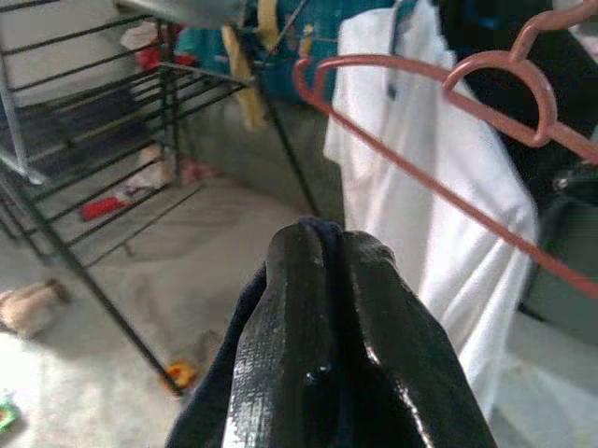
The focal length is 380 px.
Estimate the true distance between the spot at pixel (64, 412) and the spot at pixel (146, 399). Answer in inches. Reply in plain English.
The distance of the spot at pixel (64, 412) from the spot at pixel (146, 399) is about 7.2 inches.
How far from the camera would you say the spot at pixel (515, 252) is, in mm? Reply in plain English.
From the viewpoint of this photo, the spot at pixel (515, 252) is 356 millimetres away.
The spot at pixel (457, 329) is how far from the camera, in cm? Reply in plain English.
The camera is separated from the spot at pixel (457, 329) by 40.6 centimetres.
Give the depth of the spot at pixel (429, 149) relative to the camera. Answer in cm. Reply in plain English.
The distance from the camera to the spot at pixel (429, 149) is 35.7 centimetres.
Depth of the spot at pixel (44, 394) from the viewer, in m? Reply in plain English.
Along the camera's viewing axis, the spot at pixel (44, 394) is 0.885 metres out.
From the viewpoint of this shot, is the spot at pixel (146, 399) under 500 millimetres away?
no
